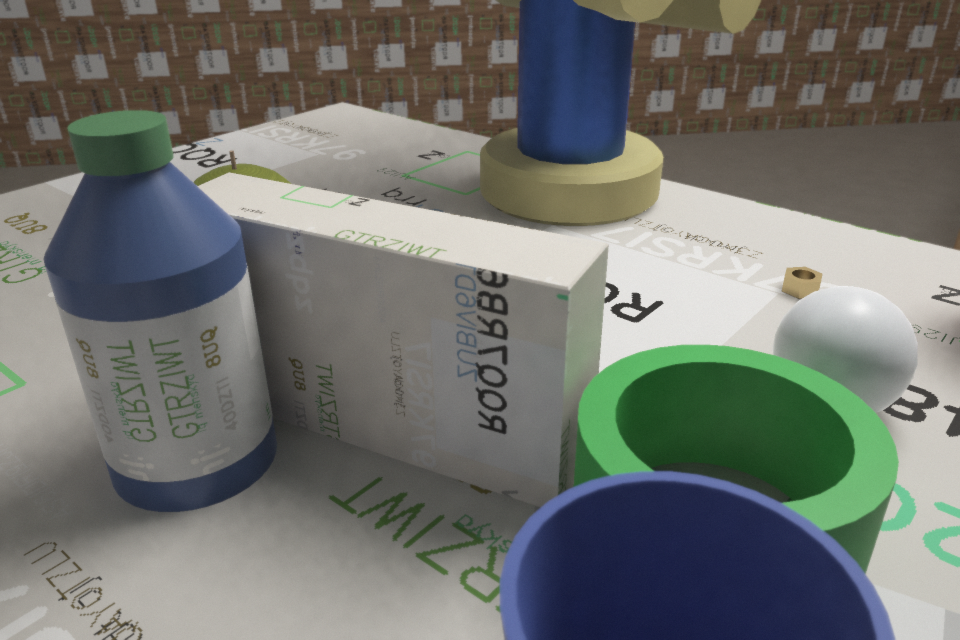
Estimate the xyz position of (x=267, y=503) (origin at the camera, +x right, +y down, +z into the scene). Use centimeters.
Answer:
(-8.1, 7.0, 30.6)

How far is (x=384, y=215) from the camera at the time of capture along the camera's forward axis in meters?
0.305

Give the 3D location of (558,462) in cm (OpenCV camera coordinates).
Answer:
(2.8, 5.1, 28.7)

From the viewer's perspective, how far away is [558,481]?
0.956 feet

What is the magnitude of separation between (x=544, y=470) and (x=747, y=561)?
0.418 feet

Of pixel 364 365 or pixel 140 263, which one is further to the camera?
pixel 364 365

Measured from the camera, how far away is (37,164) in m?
2.837

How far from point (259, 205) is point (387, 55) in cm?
266.3

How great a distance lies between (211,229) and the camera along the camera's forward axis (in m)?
0.272

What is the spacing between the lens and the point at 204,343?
0.275m

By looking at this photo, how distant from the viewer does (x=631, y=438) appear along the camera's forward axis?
0.991 ft

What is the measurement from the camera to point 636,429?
30.2 cm

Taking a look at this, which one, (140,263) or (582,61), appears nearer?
(140,263)

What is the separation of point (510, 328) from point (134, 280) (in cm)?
12.2

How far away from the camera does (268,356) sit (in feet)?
1.096

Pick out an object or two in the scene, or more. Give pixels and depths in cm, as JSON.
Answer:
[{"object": "nut", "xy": [801, 281], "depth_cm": 44.1}, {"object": "ball", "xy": [852, 342], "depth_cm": 31.6}]

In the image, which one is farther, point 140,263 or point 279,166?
point 279,166

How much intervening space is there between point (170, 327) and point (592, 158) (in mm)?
345
